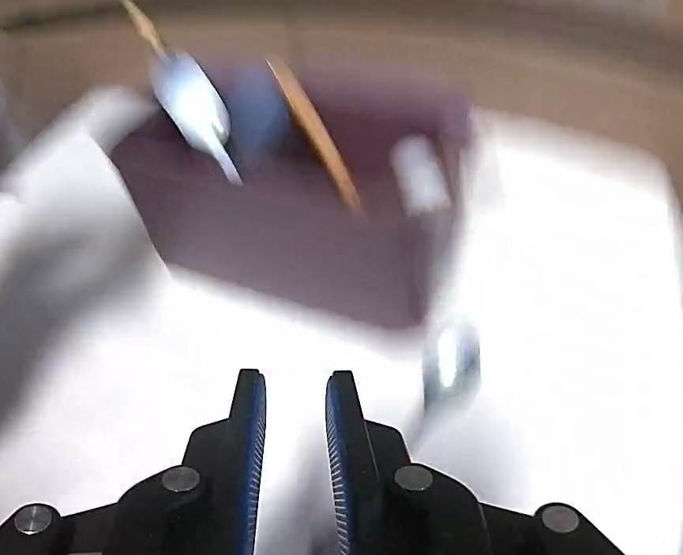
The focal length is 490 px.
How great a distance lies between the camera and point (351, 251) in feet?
0.69

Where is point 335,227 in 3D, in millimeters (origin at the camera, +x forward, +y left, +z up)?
(201, 2, 21)

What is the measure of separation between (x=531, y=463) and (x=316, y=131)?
185mm

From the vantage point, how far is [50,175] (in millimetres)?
386

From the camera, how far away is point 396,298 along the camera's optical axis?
0.735 ft

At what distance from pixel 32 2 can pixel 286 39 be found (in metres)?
0.33

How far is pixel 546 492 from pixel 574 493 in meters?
0.01

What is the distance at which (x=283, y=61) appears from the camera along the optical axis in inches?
15.64

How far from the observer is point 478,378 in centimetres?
23.8

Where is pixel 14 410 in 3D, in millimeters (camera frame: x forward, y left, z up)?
(234, 192, -82)

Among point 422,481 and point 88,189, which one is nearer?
point 422,481

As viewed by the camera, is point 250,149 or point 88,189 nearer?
point 250,149

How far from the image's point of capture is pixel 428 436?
22.0 centimetres

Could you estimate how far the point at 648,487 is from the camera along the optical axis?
18.8 cm

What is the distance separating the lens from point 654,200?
313 mm

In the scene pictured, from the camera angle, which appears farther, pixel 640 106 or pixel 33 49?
pixel 33 49

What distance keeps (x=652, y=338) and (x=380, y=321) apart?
164 millimetres
